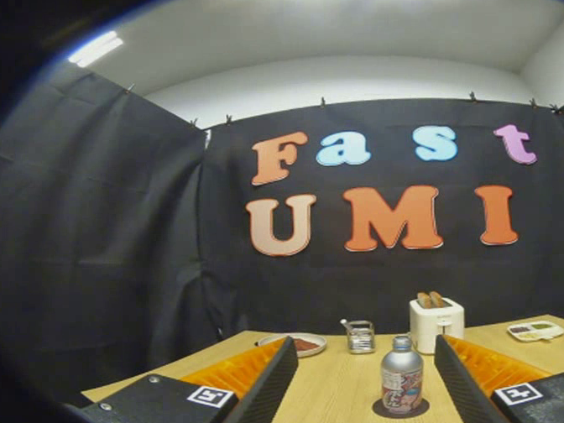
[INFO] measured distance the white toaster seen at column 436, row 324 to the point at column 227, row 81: 208.1 centimeters.
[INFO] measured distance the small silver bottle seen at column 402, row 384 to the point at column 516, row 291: 72.2 centimeters.
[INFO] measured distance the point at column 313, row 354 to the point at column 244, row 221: 67.1 centimeters.
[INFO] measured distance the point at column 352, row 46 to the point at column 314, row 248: 164.6 centimeters.
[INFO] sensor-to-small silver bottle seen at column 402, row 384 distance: 30.6 centimeters.
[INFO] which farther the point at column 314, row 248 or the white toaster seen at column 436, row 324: The point at column 314, row 248.
